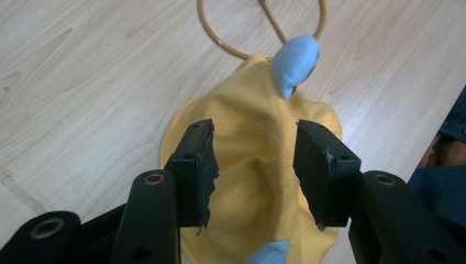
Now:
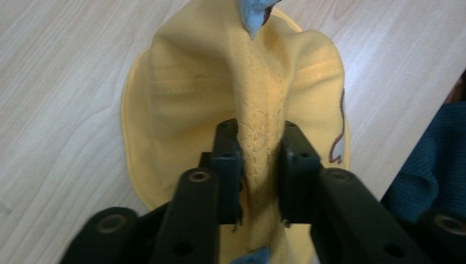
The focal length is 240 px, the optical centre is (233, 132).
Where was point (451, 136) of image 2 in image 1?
[428, 196]
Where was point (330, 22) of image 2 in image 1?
[327, 96]
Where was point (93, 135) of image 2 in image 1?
[135, 163]
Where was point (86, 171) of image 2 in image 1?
[123, 192]
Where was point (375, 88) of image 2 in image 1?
[362, 149]
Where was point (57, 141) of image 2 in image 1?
[105, 165]
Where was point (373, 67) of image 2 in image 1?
[360, 132]
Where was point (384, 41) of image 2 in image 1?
[368, 113]
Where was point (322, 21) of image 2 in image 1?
[321, 95]
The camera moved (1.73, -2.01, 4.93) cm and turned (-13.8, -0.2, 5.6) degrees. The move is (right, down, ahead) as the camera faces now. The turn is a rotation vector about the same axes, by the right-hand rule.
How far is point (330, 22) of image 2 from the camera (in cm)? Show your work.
In image 1: (327, 96)
Lens distortion: small
Without the rotation = (327, 96) rotated by (13.8, 0.2, -5.6) degrees = (328, 23)
Shift in x = 328 - 330 = -2 px, too small to triangulate
Depth ~ 21.0 cm
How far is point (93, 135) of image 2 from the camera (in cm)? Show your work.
In image 1: (135, 163)
Lens distortion: small
Without the rotation = (135, 163) rotated by (13.8, 0.2, -5.6) degrees = (137, 114)
Shift in x = 137 - 93 = 44 px
Pixels from centre = 137 - 233 = -96 px
Depth = (focal length * move right - pixels from centre * move ahead) / shift = (240 * 1.73 - (-96) * 4.93) / 44 = (415.2 - (-473.28)) / 44 = 888.48 / 44 = 20.2 cm
